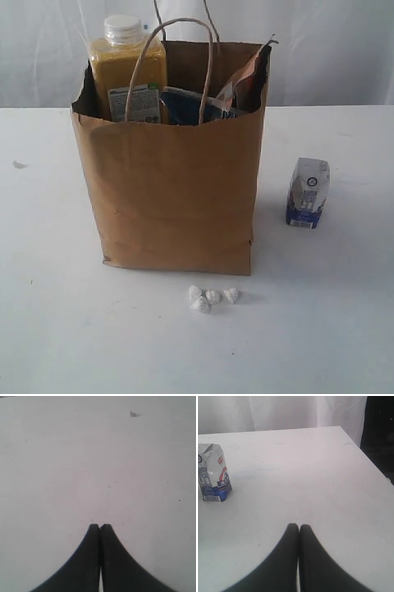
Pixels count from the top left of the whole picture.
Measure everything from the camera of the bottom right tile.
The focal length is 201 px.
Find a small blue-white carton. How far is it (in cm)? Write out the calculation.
Location: (210, 473)
Endpoints: (201, 443), (222, 501)
Apparent span = sqrt((222 - 201)^2 + (501 - 443)^2) = 62 px
Real span: about 11.4 cm
Depth = focal length * real span / apparent span = 201 * 11.4 / 62 = 37.0 cm
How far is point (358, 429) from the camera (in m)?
0.849
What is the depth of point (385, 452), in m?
2.406
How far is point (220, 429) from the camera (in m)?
0.771
